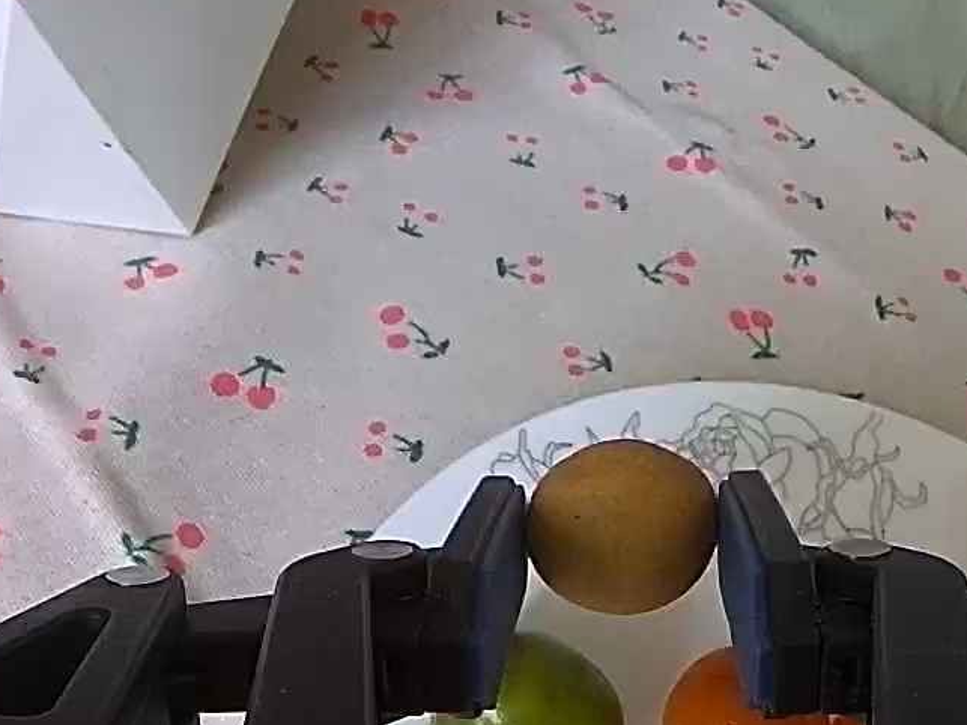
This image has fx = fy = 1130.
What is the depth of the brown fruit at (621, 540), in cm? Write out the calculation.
True size ≈ 2.3 cm
Endpoints: (621, 439), (621, 614)
Size in the image = 614 − 439 = 175 px
Depth = focal length × true size / size in the image = 1130 × 2.3 / 175 = 14.9 cm
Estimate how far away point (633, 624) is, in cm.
21.2
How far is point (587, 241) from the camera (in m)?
0.299
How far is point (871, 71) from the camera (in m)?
0.442
